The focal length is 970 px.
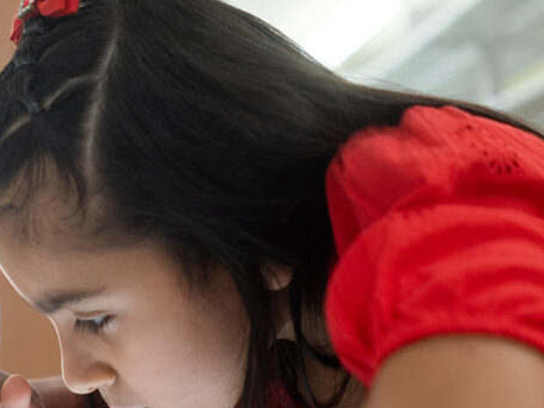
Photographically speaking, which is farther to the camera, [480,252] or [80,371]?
[80,371]

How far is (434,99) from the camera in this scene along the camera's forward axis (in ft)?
2.04

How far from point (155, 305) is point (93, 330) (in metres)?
0.06

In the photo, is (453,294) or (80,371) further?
(80,371)

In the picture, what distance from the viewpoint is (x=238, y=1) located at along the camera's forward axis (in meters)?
4.42

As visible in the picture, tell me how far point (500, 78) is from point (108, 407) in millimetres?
2617

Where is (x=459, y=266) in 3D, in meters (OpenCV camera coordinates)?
(0.07, 0.02, 0.39)

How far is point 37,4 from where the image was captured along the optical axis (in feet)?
2.21

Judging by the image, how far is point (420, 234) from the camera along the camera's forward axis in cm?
41

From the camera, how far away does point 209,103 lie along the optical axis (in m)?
0.58

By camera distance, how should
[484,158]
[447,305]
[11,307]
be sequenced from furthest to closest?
1. [11,307]
2. [484,158]
3. [447,305]

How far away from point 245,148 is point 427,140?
0.42 feet

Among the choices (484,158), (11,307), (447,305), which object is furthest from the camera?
(11,307)

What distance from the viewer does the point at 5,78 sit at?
673mm

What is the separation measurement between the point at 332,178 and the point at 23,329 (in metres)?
0.80

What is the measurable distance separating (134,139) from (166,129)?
0.07 ft

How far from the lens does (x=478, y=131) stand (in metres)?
0.49

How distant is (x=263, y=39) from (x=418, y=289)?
0.30 metres

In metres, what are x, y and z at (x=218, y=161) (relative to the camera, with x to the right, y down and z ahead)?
(-0.03, -0.02, 0.57)

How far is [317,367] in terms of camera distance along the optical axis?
0.68 meters

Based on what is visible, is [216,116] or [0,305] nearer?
[216,116]

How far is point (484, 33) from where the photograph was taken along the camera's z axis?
10.9 ft

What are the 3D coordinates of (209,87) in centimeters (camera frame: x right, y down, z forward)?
(-4, -7, 58)
